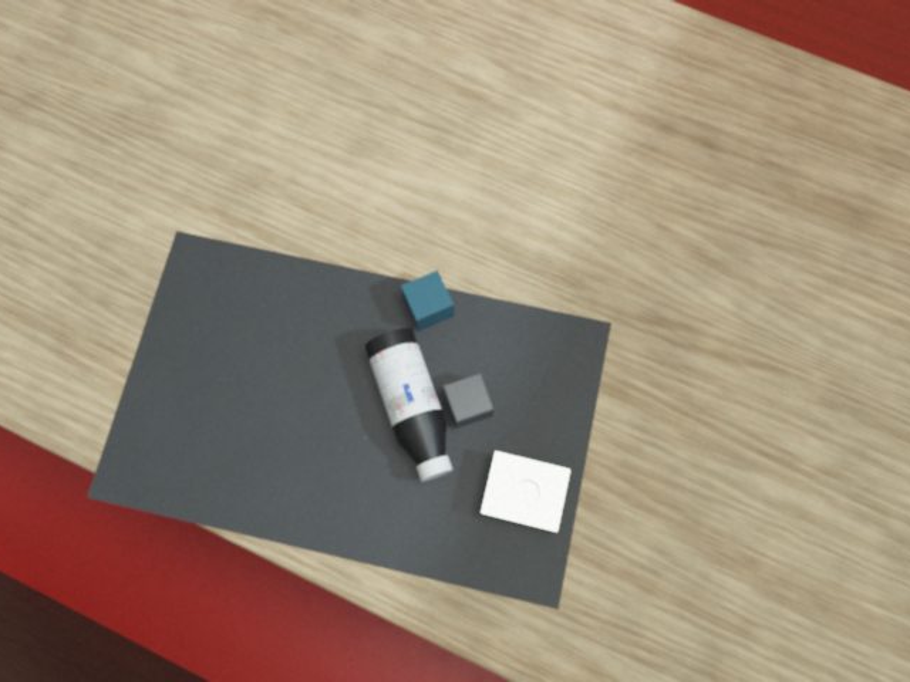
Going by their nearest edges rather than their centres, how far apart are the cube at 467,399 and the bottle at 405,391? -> 8 millimeters
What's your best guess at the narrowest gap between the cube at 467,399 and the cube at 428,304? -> 65 millimeters
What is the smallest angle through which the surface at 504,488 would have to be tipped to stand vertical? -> 90 deg
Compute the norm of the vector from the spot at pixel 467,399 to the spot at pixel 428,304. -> 96 millimeters
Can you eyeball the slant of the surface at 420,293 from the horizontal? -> 0 deg
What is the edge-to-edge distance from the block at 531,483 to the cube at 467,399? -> 34 millimeters
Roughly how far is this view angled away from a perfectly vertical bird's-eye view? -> 15 deg
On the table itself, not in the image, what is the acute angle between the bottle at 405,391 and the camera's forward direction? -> 18 deg
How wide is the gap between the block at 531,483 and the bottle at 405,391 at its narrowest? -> 33 millimeters
